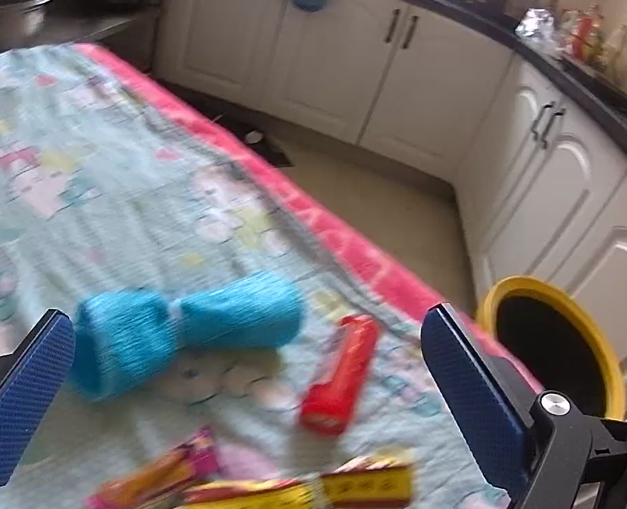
**Question:** Give the depth of the crumpled blue paper twist near (184, 341) relative to the camera. No need to be exact.
**Answer:** approx. 25 cm

**Question:** Which is closer to the camera if you compare the red plastic lighter-shaped tube near (340, 375) and the yellow-and-red foil packet near (298, 500)?
**Answer:** the yellow-and-red foil packet

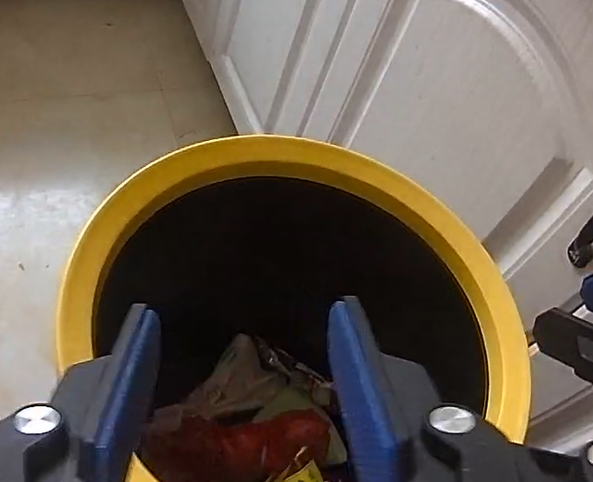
**Question:** Give the depth of the trash near (256, 440) relative to the camera. No need to be exact.
**Answer:** approx. 39 cm

**Question:** Which is closer to the camera if you compare the yellow-rimmed bin near (77, 284) and point (295, 263)?
**Answer:** the yellow-rimmed bin near (77, 284)

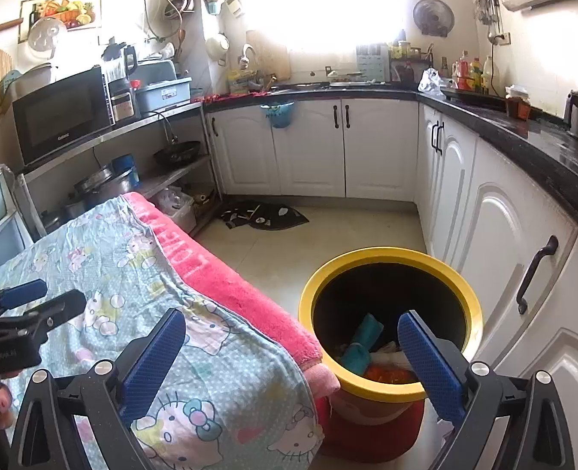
**Question:** Give the depth of point (308, 327) relative to the camera. No need to be exact.
**Answer:** approx. 32 cm

**Question:** Which is closer to the camera if you compare the pink towel near (225, 283) and the yellow-rimmed trash bin near (393, 259)?
**Answer:** the pink towel

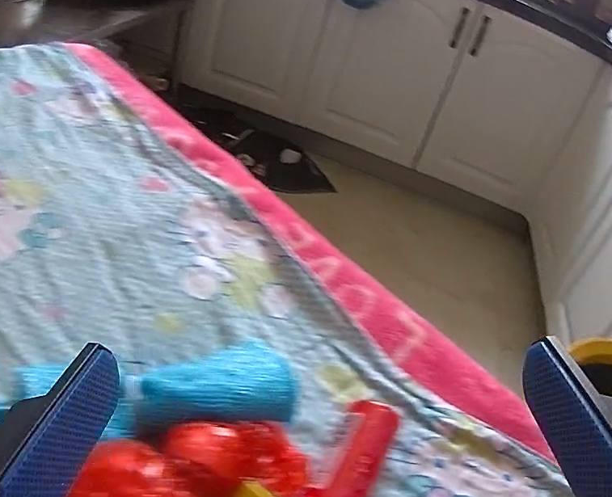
**Question:** Give the depth of the red tube near (356, 465) relative to the camera. No need to be exact.
**Answer:** approx. 24 cm

**Question:** Which is closer to the camera if you compare point (506, 179) and point (483, 491)?
**Answer:** point (483, 491)

